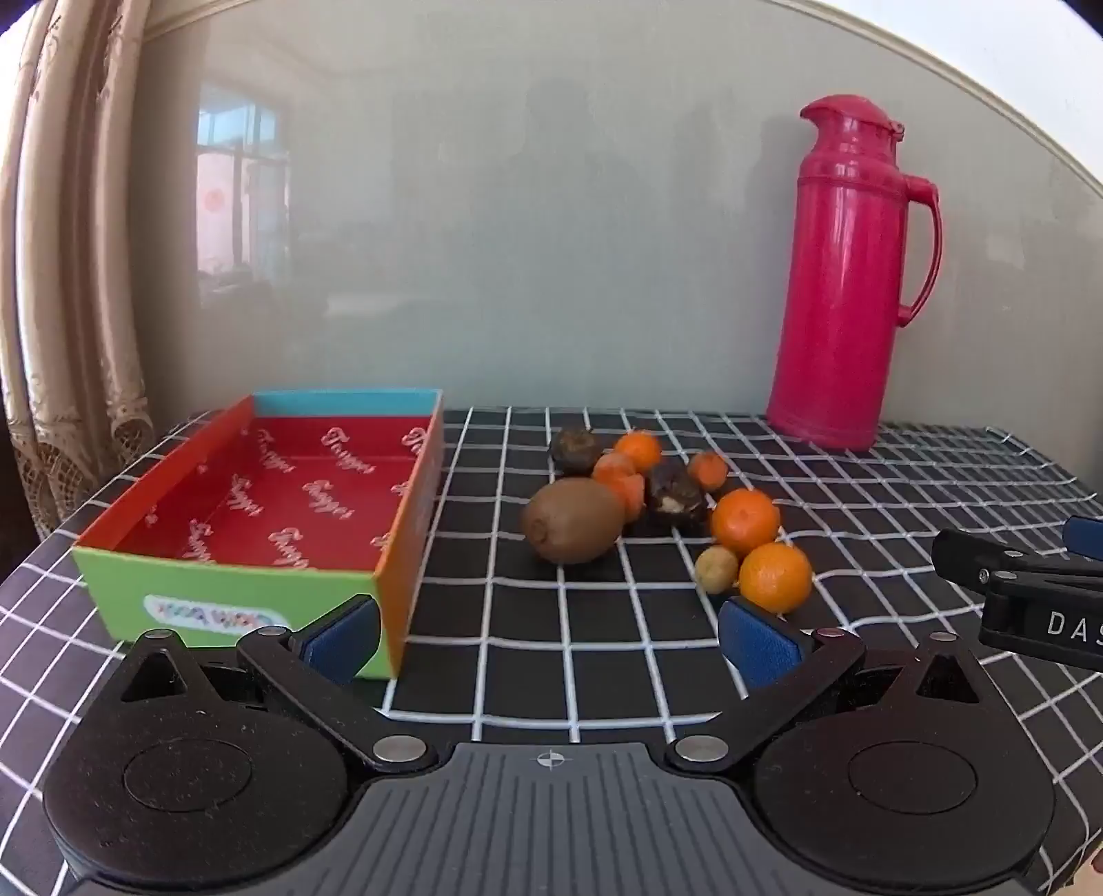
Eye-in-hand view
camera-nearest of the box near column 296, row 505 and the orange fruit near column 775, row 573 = orange fruit
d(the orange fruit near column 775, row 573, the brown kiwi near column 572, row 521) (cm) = 11.2
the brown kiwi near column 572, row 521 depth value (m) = 0.276
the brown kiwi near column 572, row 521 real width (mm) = 57
